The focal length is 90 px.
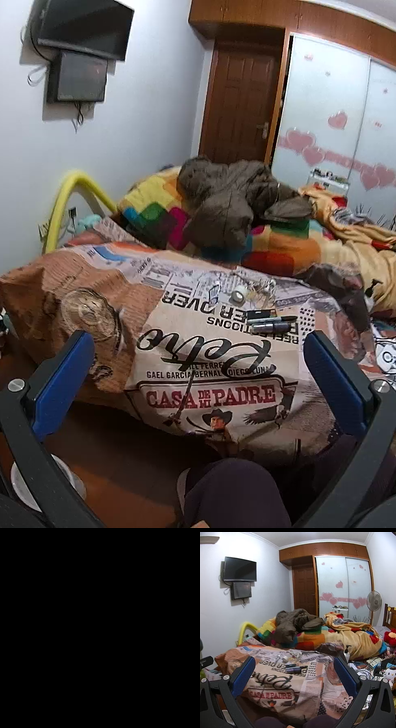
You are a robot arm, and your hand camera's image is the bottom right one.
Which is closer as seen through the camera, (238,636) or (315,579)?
(238,636)

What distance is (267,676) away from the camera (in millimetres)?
455

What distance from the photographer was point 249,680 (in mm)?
440

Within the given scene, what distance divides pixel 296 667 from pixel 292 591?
296.7 cm

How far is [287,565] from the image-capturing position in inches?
102.59

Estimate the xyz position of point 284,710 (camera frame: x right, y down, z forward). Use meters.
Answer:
(-0.061, 0.395, 0.325)

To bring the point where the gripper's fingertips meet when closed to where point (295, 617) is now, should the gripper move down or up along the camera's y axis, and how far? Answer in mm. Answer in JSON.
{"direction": "up", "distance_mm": 161}

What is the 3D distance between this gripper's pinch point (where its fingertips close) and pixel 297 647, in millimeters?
679

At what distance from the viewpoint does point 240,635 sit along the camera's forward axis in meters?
1.343

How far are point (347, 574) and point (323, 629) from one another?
6.304 feet

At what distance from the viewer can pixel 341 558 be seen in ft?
5.430

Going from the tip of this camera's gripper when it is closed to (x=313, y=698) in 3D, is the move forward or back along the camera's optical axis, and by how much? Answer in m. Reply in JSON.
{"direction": "forward", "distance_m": 0.204}

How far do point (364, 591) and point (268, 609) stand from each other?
244.6 centimetres

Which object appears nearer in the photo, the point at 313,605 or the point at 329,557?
the point at 329,557

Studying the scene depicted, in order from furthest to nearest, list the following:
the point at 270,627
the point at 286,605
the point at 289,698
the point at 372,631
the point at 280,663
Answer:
the point at 286,605, the point at 270,627, the point at 372,631, the point at 280,663, the point at 289,698

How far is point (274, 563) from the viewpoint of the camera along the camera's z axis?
1987 mm

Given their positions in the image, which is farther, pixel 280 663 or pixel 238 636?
pixel 238 636

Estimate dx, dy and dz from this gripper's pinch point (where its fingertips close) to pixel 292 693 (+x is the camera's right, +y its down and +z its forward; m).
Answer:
(-0.016, 0.264, 0.244)

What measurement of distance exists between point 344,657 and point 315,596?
2616mm

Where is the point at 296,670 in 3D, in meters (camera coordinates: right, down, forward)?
(-0.006, 0.225, 0.484)

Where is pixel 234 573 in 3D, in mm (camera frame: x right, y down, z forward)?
(-977, -891, 984)

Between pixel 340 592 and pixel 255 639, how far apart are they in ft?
6.929

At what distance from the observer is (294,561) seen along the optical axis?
92.37 inches

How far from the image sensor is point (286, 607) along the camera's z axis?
2.890 m

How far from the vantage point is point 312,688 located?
14.87 inches

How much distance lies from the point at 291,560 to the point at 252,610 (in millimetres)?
1898

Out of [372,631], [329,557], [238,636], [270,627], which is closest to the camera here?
[372,631]
